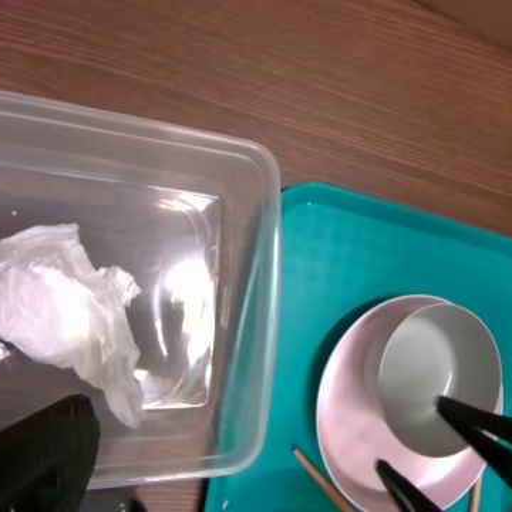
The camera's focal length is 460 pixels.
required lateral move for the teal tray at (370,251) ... right
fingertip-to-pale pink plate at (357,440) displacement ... 3.2 cm right / 23.3 cm down / 20.7 cm forward
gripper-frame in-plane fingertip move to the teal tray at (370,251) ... 4.4 cm right / 10.2 cm down
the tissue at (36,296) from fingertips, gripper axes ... 16.1 cm left / 6.3 cm down / 15.4 cm forward
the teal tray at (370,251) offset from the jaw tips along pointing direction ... 29.8 cm
